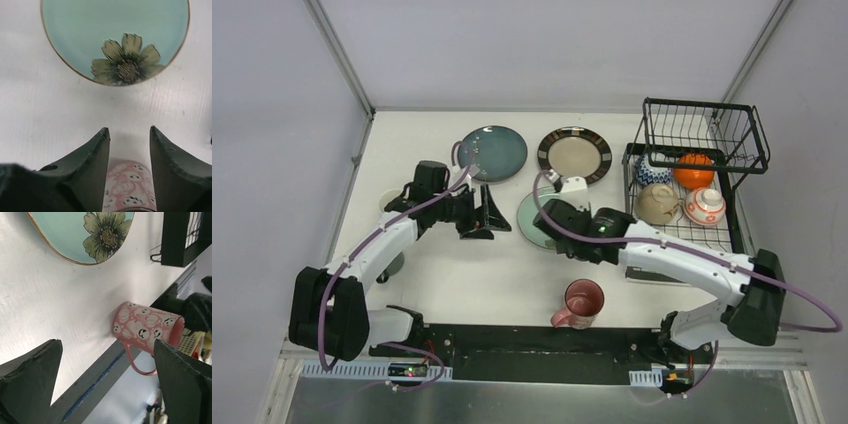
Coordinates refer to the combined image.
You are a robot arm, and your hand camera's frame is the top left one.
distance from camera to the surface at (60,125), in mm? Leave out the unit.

304

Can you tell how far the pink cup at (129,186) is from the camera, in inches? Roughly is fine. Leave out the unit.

9

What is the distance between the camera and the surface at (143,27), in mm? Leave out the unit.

268

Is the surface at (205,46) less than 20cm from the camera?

no

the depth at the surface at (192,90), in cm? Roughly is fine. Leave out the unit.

28

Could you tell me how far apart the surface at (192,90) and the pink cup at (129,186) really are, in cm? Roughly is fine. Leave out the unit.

17

